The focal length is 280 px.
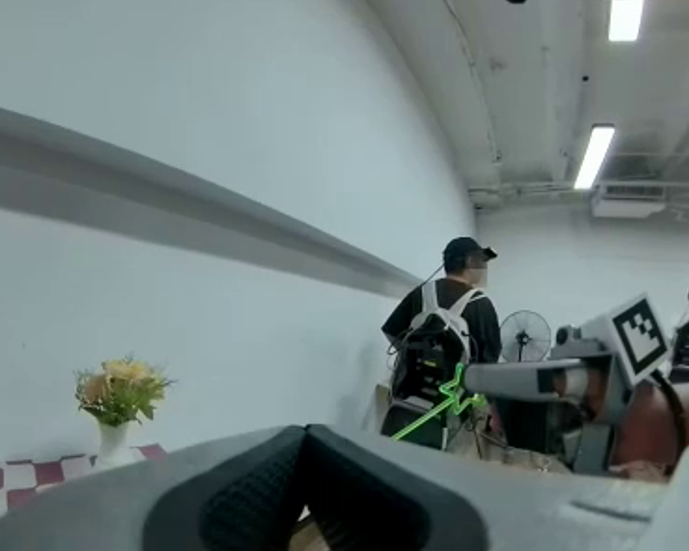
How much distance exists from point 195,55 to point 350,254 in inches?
40.91

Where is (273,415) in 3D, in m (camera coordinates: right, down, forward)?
(-0.273, 0.558, 1.014)

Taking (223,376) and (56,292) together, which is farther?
(223,376)

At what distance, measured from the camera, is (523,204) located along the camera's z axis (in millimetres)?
4252

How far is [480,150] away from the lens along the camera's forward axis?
3055 millimetres

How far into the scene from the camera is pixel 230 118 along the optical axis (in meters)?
0.67

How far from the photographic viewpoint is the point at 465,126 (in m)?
2.69

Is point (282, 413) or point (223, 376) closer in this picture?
point (223, 376)

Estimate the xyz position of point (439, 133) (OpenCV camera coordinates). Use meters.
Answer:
(0.979, -1.432, 2.690)

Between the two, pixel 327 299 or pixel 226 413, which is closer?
pixel 226 413

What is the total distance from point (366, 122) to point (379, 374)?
60.15 inches

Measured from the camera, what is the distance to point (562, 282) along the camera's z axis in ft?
12.47

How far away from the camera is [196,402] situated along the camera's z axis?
0.74 metres

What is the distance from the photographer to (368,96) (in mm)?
1374

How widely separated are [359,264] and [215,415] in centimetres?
105.8

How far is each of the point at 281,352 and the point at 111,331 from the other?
2.063ft

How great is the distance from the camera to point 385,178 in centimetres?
150.4

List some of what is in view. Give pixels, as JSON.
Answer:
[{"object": "backpack", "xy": [435, 333]}, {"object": "stick", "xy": [435, 413]}]
